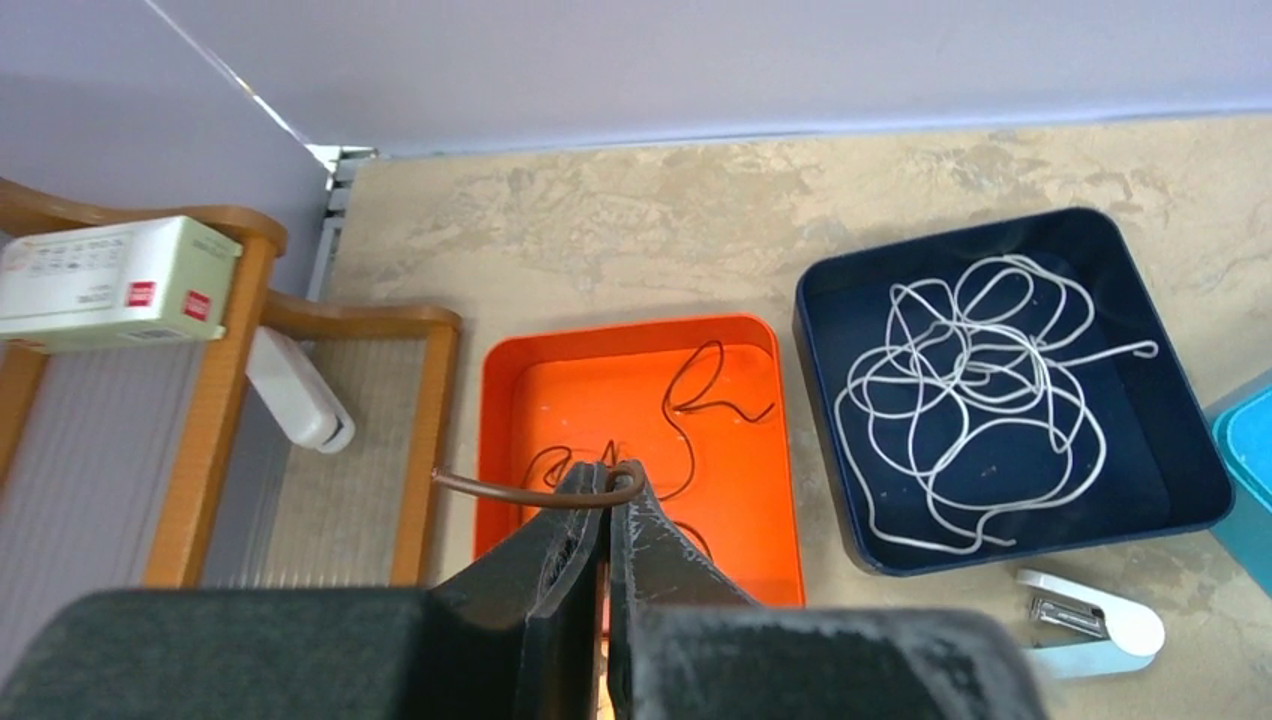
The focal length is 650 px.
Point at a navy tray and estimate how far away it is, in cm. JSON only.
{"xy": [1158, 494], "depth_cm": 36.2}
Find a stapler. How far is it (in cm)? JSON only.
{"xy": [1124, 629], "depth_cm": 32.8}
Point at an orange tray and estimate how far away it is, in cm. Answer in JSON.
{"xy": [572, 383], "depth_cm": 45.1}
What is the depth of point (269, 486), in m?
0.464
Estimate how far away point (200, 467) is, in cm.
30.4
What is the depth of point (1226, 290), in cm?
39.5
